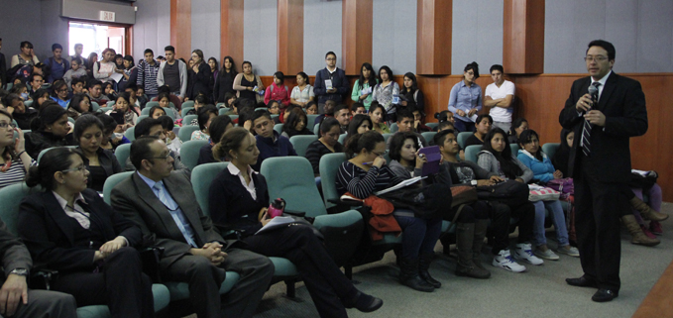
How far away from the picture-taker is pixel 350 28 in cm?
932

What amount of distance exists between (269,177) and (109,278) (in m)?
1.36

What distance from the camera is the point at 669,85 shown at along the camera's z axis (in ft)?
21.2

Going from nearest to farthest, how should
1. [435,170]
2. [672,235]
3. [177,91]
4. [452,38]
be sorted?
[435,170] < [672,235] < [452,38] < [177,91]

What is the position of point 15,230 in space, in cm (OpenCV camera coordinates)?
(-133, 29, 232)

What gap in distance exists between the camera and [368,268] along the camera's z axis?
3.99m

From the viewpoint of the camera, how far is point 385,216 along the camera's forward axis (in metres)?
3.45

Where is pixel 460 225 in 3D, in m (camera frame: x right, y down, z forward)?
(0.84, 0.45, 3.82)

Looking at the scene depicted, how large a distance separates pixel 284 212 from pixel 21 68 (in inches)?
360

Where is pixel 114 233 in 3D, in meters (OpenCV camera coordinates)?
(-0.97, 0.32, 2.45)

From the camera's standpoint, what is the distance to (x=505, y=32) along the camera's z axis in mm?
7684

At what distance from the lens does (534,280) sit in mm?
3801

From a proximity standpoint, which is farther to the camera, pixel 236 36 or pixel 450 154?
pixel 236 36

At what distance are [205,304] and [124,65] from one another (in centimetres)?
1013

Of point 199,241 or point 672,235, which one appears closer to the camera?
point 199,241

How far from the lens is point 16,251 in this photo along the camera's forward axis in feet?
6.84

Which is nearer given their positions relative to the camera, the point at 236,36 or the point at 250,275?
the point at 250,275

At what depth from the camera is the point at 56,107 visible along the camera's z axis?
385 cm

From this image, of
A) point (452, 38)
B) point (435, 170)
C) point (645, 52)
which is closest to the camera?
point (435, 170)

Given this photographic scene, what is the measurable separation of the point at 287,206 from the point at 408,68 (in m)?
6.04

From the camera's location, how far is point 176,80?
10391 millimetres

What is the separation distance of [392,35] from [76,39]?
28.0 feet

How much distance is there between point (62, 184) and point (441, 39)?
6847mm
